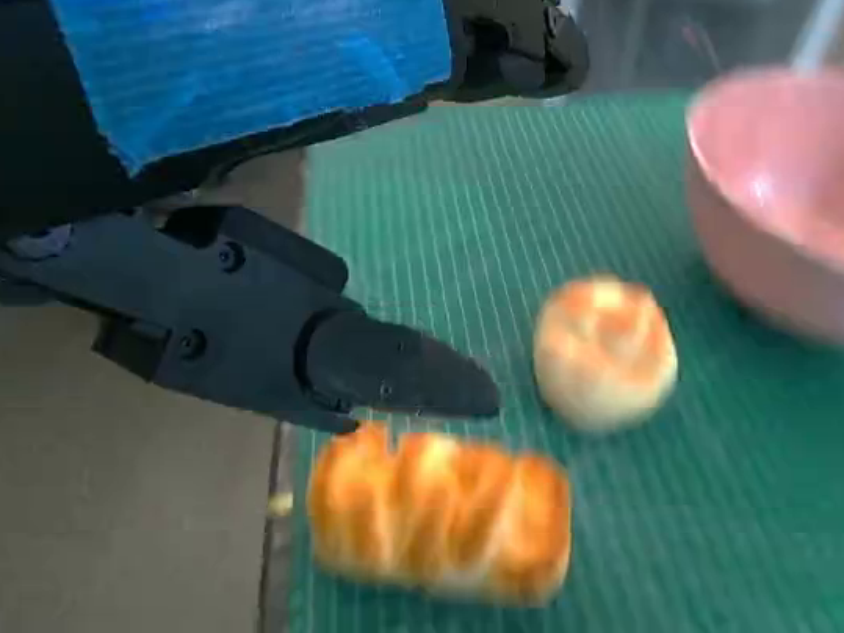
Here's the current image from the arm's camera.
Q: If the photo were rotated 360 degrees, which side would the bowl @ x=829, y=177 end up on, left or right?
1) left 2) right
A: 2) right
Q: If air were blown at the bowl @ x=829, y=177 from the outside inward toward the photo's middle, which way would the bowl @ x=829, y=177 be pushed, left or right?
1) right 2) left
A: 2) left
